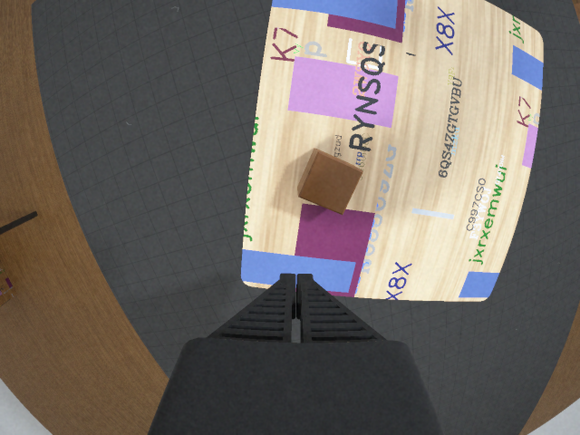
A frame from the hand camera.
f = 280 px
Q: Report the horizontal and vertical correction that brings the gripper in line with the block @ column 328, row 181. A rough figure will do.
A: right 0.02 m, up 0.05 m
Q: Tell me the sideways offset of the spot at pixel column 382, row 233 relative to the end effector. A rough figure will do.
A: right 0.08 m
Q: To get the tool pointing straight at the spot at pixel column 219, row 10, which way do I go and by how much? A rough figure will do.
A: left 0.06 m, up 0.18 m
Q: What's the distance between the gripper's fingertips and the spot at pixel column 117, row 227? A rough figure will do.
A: about 0.19 m
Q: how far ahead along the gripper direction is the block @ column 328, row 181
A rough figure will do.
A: about 0.05 m
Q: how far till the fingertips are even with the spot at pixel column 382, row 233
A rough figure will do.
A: about 0.09 m
